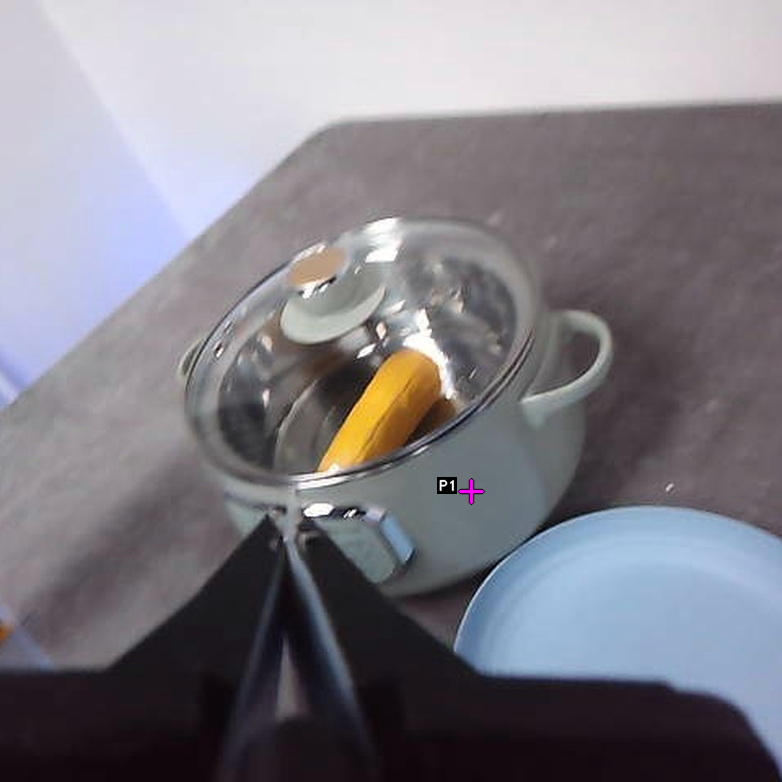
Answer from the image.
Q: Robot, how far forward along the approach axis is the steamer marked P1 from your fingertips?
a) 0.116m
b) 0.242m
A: b
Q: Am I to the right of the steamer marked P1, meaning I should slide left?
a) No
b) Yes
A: a
